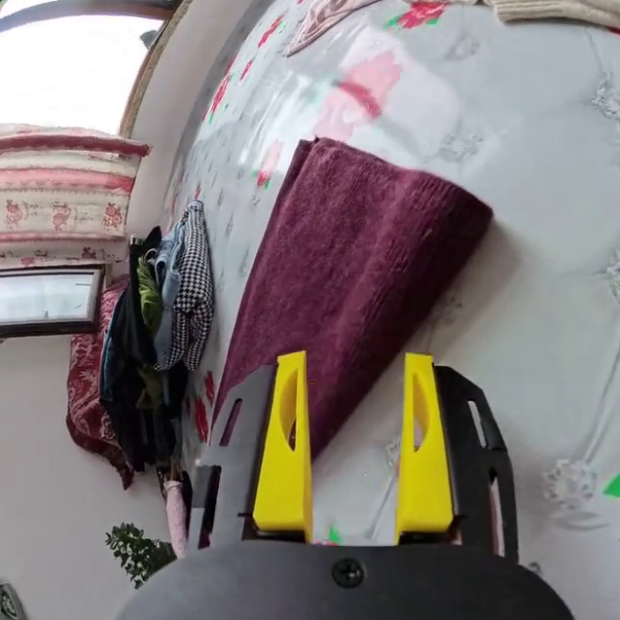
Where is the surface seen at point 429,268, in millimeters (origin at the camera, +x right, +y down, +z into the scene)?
(62, -24, 137)

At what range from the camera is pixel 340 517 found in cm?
18.5

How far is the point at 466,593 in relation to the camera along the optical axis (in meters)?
0.027

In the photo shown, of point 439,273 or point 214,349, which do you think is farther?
point 214,349

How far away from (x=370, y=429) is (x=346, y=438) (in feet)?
0.084

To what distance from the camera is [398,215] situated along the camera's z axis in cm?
14.4

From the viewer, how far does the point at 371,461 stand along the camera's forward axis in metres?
0.172

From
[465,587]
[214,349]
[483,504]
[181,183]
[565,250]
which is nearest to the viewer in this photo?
[465,587]

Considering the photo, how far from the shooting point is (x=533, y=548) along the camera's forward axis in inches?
2.96

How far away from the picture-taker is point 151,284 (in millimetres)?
434

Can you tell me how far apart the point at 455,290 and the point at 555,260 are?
0.194 ft

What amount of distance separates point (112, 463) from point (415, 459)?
1.695 metres

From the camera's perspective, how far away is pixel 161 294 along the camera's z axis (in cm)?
44.3

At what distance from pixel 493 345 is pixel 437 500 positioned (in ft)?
0.334

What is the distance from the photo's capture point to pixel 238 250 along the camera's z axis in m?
0.425

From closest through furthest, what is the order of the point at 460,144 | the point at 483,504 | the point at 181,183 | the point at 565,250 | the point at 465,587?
the point at 465,587 → the point at 483,504 → the point at 565,250 → the point at 460,144 → the point at 181,183

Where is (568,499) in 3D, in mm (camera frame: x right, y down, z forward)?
(126, 86, 72)

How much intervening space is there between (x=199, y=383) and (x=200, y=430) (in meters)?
0.120

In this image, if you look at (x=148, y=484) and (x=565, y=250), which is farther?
(x=148, y=484)

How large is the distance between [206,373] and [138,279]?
226 mm

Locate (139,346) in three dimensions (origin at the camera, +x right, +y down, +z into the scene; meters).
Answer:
(-0.324, 0.055, 0.467)

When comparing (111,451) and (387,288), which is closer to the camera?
(387,288)

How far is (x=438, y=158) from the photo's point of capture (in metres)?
0.163
